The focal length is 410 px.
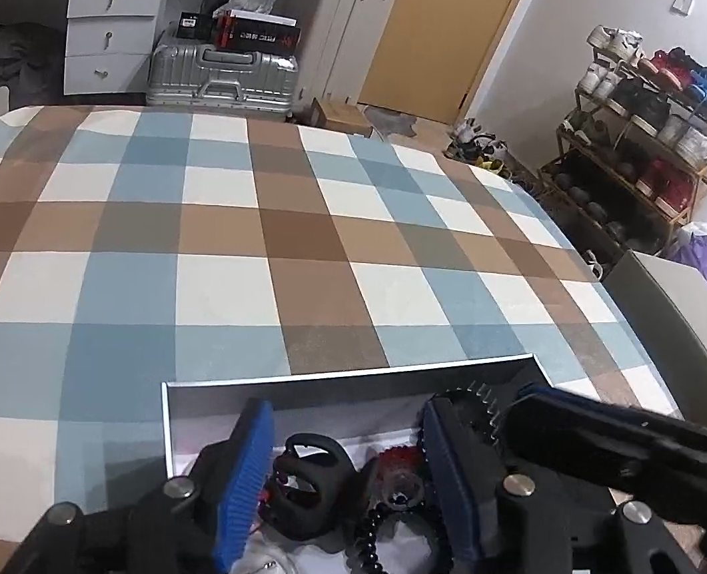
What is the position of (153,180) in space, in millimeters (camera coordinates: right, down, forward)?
(-169, -92, 311)

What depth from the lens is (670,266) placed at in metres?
0.505

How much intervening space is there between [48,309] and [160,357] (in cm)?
8.0

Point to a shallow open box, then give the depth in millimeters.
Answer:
[347, 379], 157 millimeters

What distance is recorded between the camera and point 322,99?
1.423 metres

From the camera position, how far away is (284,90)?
1201mm

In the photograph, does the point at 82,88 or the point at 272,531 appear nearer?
the point at 272,531

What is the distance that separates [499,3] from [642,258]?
6.743ft

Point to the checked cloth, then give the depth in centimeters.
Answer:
(213, 253), 27.2 centimeters

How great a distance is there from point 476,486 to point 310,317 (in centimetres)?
19.1

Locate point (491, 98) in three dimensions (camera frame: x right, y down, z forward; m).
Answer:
(0.814, -1.122, 2.155)

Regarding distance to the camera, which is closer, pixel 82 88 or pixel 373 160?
pixel 373 160

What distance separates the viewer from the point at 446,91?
84.34 inches

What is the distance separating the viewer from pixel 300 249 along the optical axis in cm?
30.5

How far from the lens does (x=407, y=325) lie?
281mm

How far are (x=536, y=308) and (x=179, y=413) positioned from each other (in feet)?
1.059

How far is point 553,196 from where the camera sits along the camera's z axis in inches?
61.81

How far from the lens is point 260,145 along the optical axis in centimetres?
41.2

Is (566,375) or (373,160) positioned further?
(373,160)

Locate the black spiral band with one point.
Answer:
[401,553]
